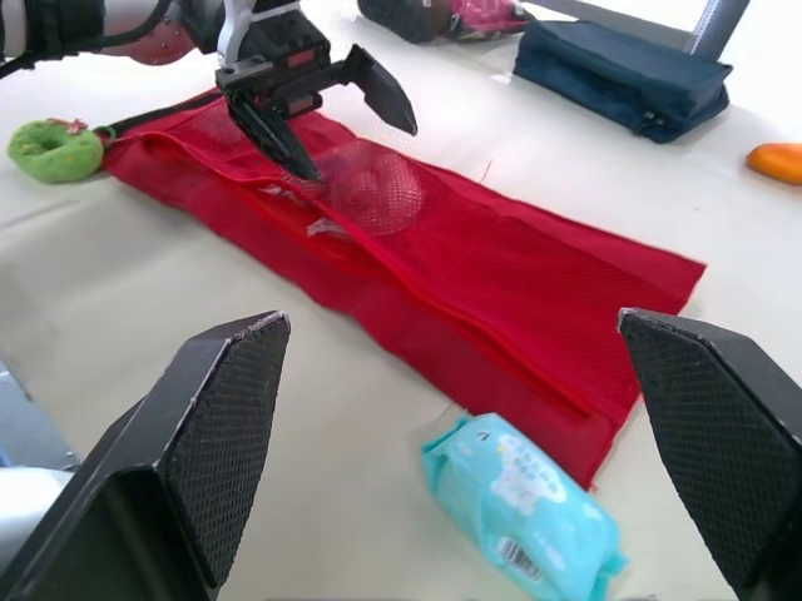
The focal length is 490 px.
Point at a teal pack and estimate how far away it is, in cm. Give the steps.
Position in the image: (530, 518)
Edges: (483, 555), (562, 471)
Apparent span = √((562 - 483)² + (555 - 471)²) = 115 px
Physical span ≈ 5.1 cm
Distance from the camera = focal length × physical span / apparent span = 490 × 5.1 / 115 = 21.7 cm
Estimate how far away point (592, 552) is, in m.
0.205
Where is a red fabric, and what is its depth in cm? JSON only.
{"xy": [496, 294], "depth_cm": 31.5}
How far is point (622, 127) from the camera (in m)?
0.540
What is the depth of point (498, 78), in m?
0.600
